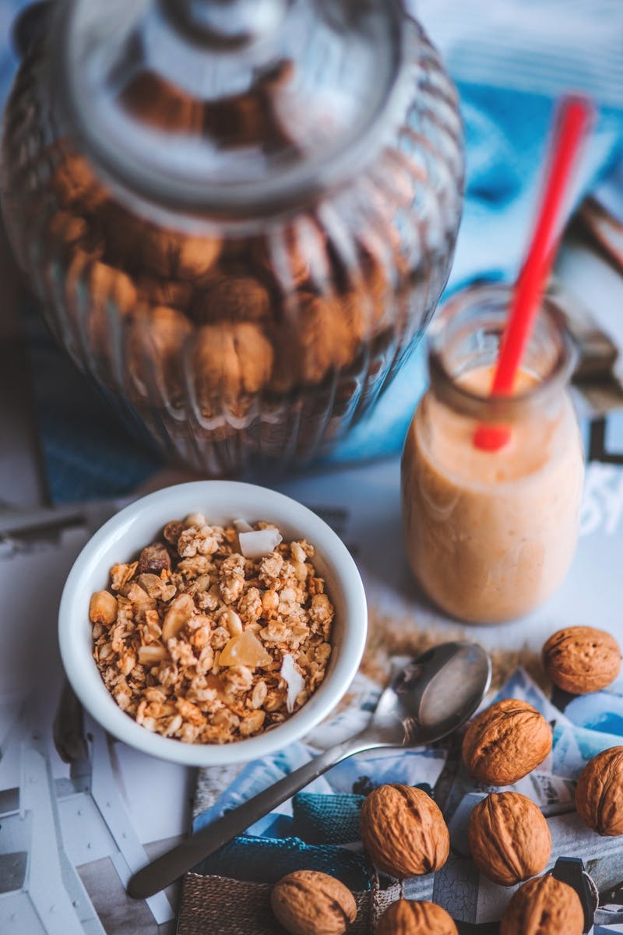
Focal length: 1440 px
Q1. Okay, and how long is the glass jar at column 502, row 490? (Unit: centimeters)
A1. 11.7

Q2. width check, the glass jar at column 502, row 490 vs 3 cm: is it wider
A2. Yes

Q3. Could you tell me whether the white ceramic bowl at column 216, row 511 would fit into a gap 5 cm wide?
A3. No

Q4. What's the depth to the white ceramic bowl at column 216, row 511? (Unit: centimeters)
A4. 53.3

Q5. Estimate the distance between the camera and the red plastic straw. (Unit: centimeters)
A5. 43.9

Q6. the red plastic straw broader than 2 cm
A6. No

